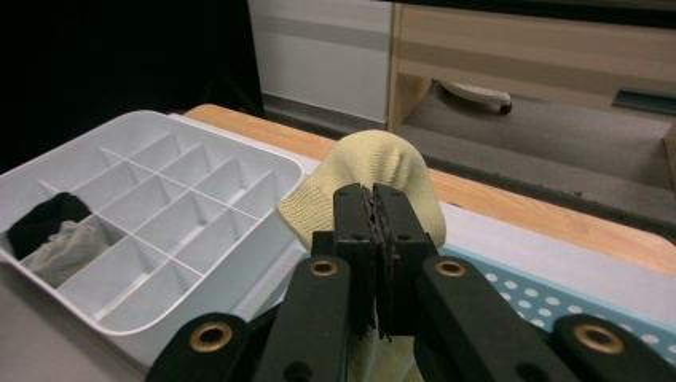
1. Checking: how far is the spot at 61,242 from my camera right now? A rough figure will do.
31 centimetres from the camera.
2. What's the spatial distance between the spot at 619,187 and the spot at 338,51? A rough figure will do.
Straight line: 127 centimetres.
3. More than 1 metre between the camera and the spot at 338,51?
Yes.
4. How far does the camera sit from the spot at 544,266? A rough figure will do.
I'd say 37 centimetres.
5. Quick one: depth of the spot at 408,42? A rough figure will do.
The camera is 140 centimetres from the spot at 408,42.
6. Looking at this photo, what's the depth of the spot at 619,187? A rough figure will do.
Maybe 135 centimetres.
